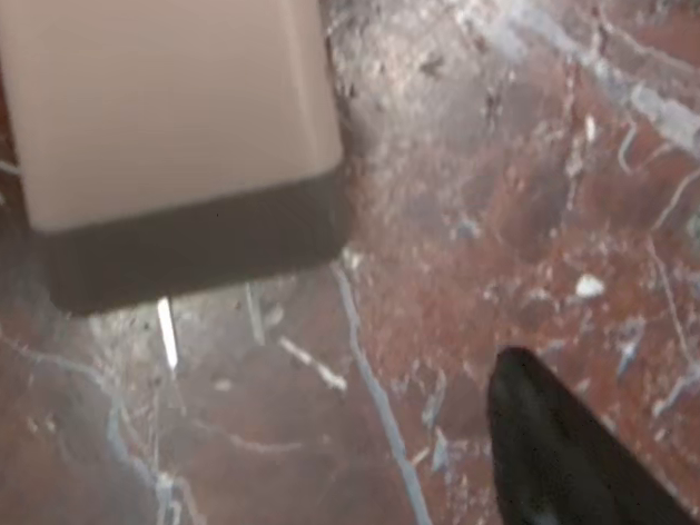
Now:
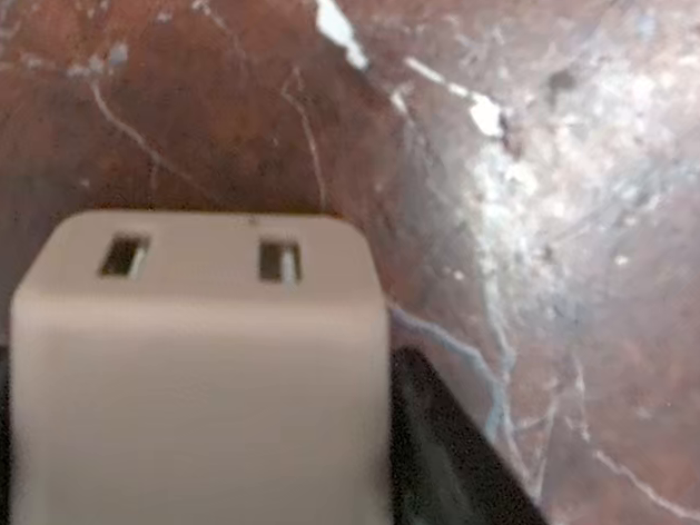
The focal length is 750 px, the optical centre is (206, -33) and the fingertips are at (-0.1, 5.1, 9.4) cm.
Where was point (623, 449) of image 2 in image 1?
[213, 414]
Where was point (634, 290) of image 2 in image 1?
[201, 299]
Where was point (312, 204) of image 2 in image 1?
out of view
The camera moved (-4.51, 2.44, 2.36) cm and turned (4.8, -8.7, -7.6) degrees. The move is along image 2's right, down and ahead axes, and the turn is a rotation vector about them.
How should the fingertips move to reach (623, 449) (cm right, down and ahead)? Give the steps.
Same point in image 1: (213, 414)
Lens distortion: small
Without the rotation = (213, 414) rotated by (-4.8, 8.7, 7.6) degrees = (263, 512)
Shift in x = 263 − 623 = -360 px
Pixels from centre = 263 − 206 = 57 px
Depth = (focal length × move right − pixels from centre × move ahead) / shift = (750 × (-4.51) − 57 × 2.36) / (-360) = (-3382.5 − 134.52) / (-360) = -3517.02 / (-360) = 9.8 cm
Right of the camera ≈ 5.5 cm
Down from the camera ≈ 5.9 cm
From the fingertips = (right, down, depth) − fingertips = (5.5, 5.9, 9.8) − (-0.1, 5.1, 9.4) = (5.6, 0.8, 0.4) cm
Between the fingers? no
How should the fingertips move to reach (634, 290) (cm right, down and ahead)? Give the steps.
Same point in image 1: (201, 299)
Lens distortion: small
Without the rotation = (201, 299) rotated by (-4.8, 8.7, 7.6) degrees = (267, 383)
Shift in x = 267 − 634 = -367 px
Pixels from centre = 267 − 206 = 61 px
Depth = (focal length × move right − pixels from centre × move ahead) / shift = (750 × (-4.51) − 61 × 2.36) / (-367) = (-3382.5 − 143.96) / (-367) = -3526.46 / (-367) = 9.6 cm
Right of the camera ≈ 5.5 cm
Down from the camera ≈ 3.9 cm
From the fingertips = (right, down, depth) − fingertips = (5.5, 3.9, 9.6) − (-0.1, 5.1, 9.4) = (5.6, -1.2, 0.2) cm
Between the fingers? no
